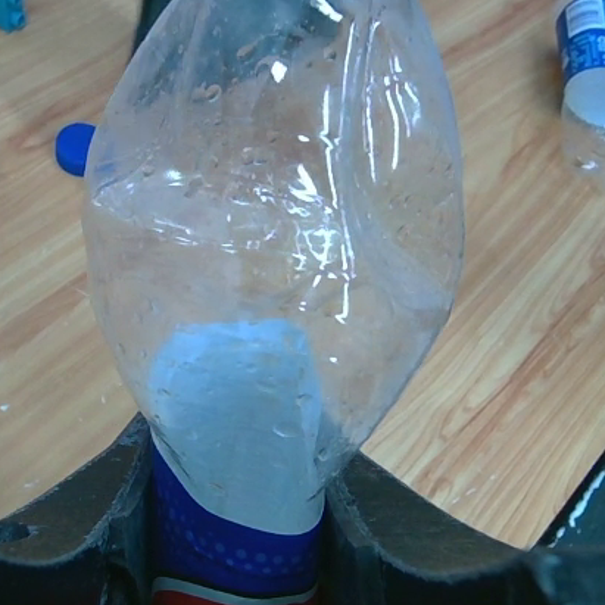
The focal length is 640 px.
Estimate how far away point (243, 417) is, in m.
0.073
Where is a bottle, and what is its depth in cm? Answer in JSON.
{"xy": [276, 223], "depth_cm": 7.2}
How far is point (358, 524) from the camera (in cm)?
7.9
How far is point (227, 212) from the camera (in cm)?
7.3
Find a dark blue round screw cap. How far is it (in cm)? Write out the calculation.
Pixel: (72, 142)
Opposite edges: (66, 172), (78, 123)
Size in the image = √((78 - 66)² + (172 - 123)²) = 50 px
Physical size ≈ 2.9 cm
Depth = focal length · physical size / size in the image = 640 · 2.9 / 50 = 37.1 cm
